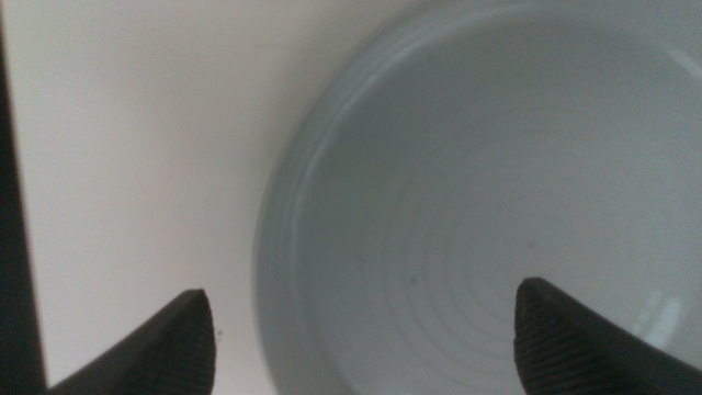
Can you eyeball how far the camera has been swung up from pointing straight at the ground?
11°

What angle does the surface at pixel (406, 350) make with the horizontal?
1°

